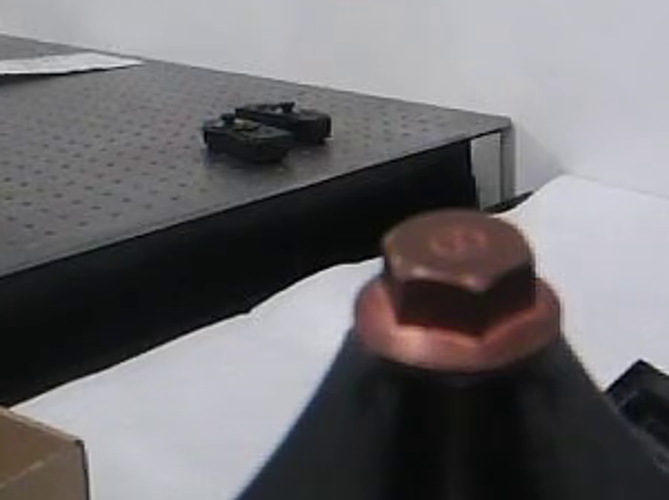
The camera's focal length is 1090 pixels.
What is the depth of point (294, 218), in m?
0.830
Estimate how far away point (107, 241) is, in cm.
71.0
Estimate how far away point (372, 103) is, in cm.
111.3
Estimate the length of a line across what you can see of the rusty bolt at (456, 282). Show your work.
Actual size ~ 1.5 cm
Edge pixels: (456, 212), (456, 370)
Size in pixels = 370 - 212 = 158 px
